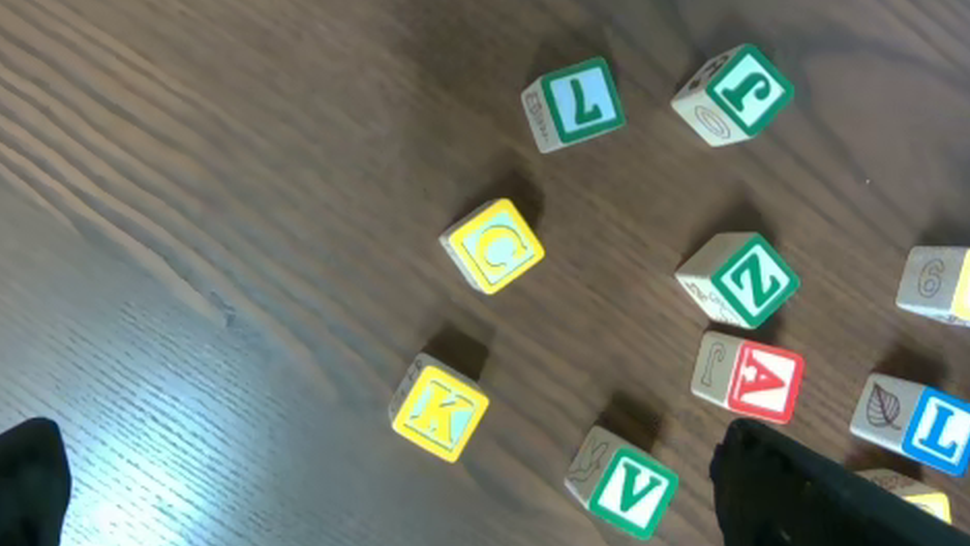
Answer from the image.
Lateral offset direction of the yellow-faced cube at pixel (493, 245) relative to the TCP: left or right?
right
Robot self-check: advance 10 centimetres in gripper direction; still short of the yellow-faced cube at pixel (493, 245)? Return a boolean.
True
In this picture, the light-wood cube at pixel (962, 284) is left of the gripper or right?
right
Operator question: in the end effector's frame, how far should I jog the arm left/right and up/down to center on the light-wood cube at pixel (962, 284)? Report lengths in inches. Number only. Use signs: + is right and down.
[9.8, 3.1]
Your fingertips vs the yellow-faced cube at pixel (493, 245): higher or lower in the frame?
Lower
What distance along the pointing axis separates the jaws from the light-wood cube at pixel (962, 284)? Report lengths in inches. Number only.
6.9
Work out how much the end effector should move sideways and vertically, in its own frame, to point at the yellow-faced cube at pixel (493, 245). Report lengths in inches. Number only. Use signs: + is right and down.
[1.7, 2.2]
